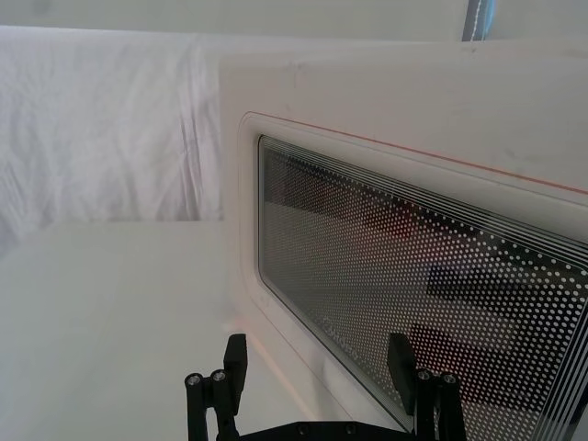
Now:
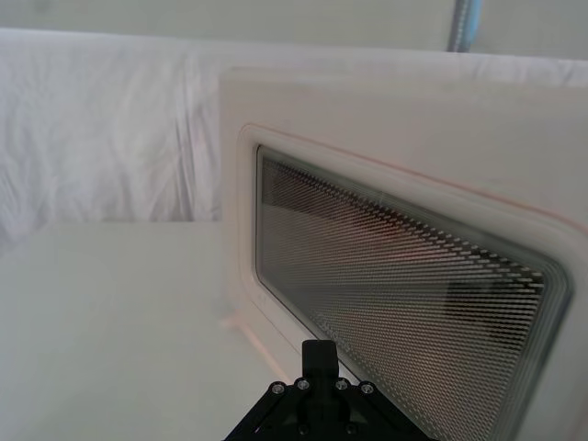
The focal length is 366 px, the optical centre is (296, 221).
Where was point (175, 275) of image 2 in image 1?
[178, 276]
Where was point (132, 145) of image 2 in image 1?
[137, 143]
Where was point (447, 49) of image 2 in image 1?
[462, 39]
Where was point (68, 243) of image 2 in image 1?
[71, 244]
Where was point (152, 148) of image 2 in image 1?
[157, 146]
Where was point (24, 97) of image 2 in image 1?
[28, 95]
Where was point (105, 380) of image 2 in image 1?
[102, 388]
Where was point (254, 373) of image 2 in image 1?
[259, 382]
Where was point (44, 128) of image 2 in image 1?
[49, 126]
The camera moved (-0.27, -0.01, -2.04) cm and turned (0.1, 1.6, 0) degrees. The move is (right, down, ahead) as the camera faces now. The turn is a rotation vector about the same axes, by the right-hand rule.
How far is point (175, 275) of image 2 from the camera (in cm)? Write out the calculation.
Match in image 1: (178, 276)
Lens distortion: small
Corrected for the turn = (178, 276) rotated by (-0.1, -1.6, 0) degrees = (167, 277)
Parallax in x = 167 − 175 = -8 px, too small to triangulate
Depth by eye ≈ 47.4 cm
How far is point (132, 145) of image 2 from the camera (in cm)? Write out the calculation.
Match in image 1: (137, 143)
Lens distortion: small
Corrected for the turn = (137, 143) rotated by (-0.1, -1.6, 0) degrees = (125, 143)
Parallax in x = 125 − 132 = -7 px, too small to triangulate
Depth by eye ≈ 64.4 cm
